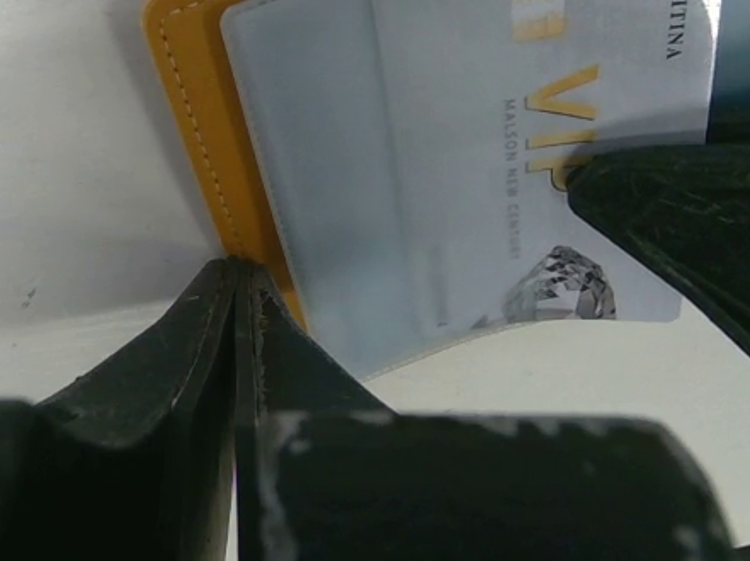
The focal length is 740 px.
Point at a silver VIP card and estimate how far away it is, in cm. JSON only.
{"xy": [545, 34], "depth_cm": 12.4}
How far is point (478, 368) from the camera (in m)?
0.187
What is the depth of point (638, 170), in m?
0.126
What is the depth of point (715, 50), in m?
0.124
